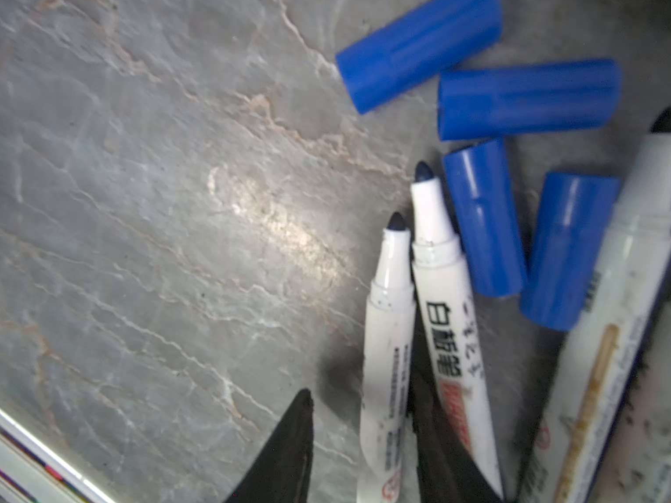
| the blue pen cap at (476, 167) left or right of hand | right |
| the blue plastic cap at (579, 198) left or right of hand | right |
| the blue plastic cap at (579, 198) up/down from approach axis (gripper frame) | 2.6 in up |
| Up or down in image to aim the fingers at the blue pen cap at (476, 167) | up |
